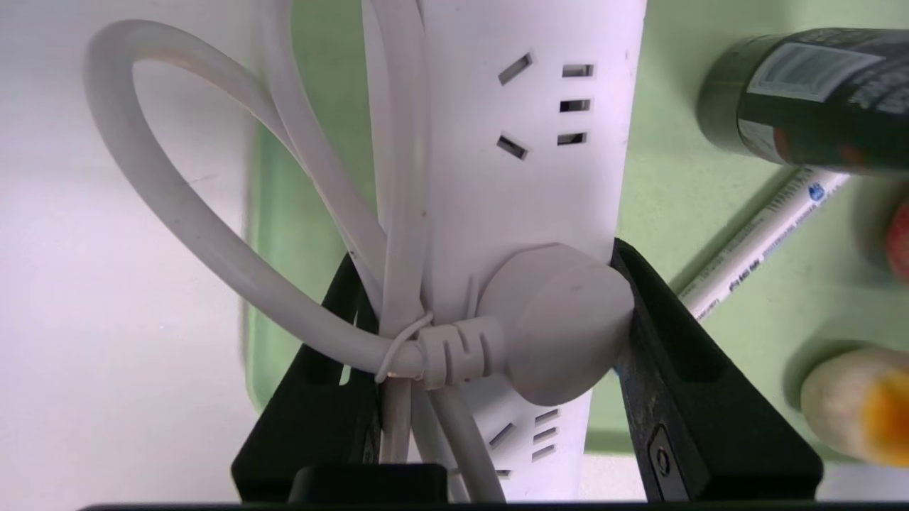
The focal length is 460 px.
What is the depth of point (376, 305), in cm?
10.2
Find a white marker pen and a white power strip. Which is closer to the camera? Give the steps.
White marker pen: at (806, 192), depth ≈ 20.5 cm
White power strip: at (531, 57), depth ≈ 8.7 cm
Compare the depths: 8.7 < 20.5
Answer: white power strip
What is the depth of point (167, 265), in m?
0.196
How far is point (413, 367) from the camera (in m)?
0.090
